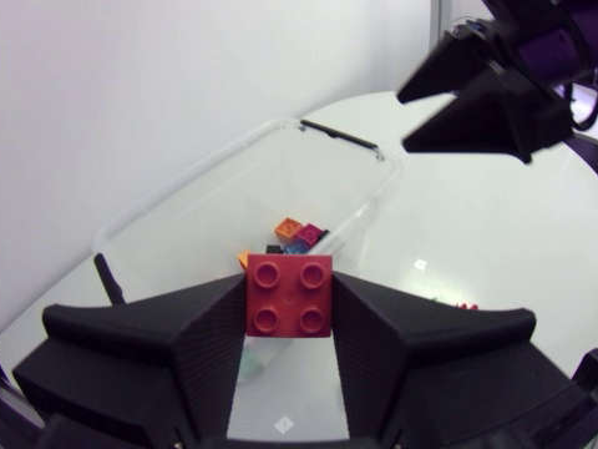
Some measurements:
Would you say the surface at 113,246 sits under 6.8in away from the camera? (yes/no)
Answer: no
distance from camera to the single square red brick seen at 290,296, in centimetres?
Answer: 9.9cm
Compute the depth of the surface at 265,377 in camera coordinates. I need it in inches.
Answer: 11.8in
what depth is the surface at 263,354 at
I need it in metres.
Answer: 0.271m
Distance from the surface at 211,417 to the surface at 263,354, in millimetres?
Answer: 231mm
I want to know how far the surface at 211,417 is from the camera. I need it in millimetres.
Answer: 58mm
